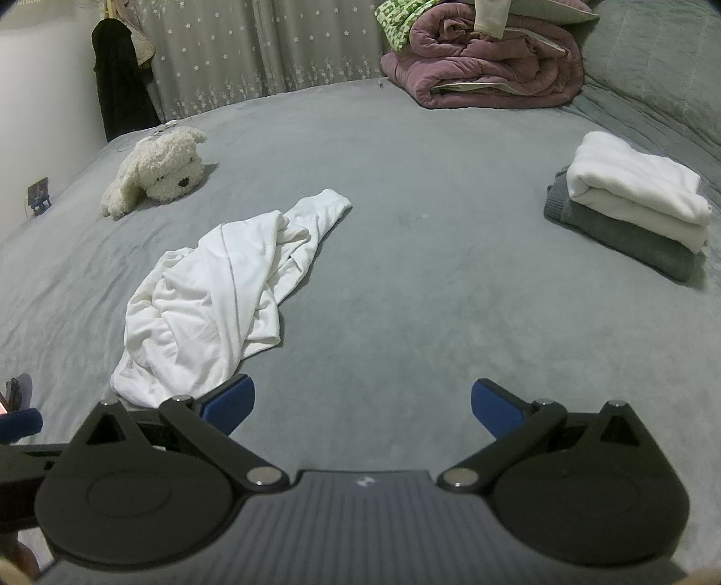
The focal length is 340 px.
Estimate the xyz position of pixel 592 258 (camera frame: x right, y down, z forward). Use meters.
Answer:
(0.235, -0.042, 0.284)

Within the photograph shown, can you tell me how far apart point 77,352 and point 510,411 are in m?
0.396

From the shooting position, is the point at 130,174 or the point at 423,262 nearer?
the point at 423,262

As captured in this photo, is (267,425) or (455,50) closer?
(267,425)

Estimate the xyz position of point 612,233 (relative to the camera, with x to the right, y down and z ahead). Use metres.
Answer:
(0.265, -0.070, 0.280)

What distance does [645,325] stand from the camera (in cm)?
21.4

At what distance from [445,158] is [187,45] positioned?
230.5 cm

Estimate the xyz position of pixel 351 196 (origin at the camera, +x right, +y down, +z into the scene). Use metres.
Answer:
(-0.014, -0.130, 0.411)

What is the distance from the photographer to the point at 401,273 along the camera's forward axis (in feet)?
0.968

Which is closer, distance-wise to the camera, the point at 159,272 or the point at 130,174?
the point at 159,272

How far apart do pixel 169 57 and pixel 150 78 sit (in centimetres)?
23.8

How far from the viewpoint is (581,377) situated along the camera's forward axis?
19.6 centimetres

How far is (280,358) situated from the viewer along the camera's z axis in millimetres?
241

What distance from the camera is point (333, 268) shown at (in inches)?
12.17

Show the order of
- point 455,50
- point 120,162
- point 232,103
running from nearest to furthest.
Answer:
point 455,50
point 120,162
point 232,103

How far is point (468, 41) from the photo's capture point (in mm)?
635

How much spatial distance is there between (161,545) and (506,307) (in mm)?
265

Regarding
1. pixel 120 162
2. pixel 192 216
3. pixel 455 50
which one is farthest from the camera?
pixel 120 162

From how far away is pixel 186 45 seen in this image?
156.2 centimetres

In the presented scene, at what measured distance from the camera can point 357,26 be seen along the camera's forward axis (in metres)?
1.655

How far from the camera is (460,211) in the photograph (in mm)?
359

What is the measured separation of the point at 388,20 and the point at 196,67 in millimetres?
1660

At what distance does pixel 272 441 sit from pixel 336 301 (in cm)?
12.7
